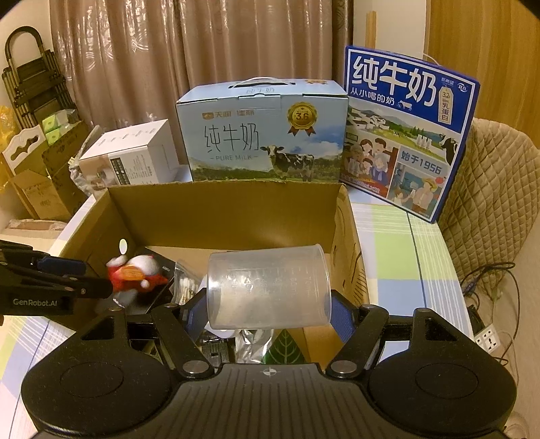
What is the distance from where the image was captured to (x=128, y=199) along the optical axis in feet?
1.050

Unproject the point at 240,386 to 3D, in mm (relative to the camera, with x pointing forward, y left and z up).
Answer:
(50, 7, -35)

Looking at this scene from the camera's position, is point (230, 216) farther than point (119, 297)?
Yes

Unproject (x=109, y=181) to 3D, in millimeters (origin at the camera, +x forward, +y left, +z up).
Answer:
(436, 328, 108)

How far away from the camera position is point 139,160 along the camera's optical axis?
41.0 centimetres

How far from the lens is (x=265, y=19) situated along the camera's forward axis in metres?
0.882

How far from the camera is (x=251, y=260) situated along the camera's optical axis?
0.453ft

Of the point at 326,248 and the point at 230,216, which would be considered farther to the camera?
the point at 326,248

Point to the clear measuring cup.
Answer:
(268, 287)

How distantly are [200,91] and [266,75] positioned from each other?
0.938 m

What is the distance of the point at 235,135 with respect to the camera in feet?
1.254

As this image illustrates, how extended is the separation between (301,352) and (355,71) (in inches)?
16.48

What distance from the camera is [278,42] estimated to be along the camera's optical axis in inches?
37.49

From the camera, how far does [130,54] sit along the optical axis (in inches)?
39.39

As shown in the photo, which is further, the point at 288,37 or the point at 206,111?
the point at 288,37

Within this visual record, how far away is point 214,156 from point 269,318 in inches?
13.72

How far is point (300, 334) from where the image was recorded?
11.06 inches

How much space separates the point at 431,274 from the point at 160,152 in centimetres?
53.1
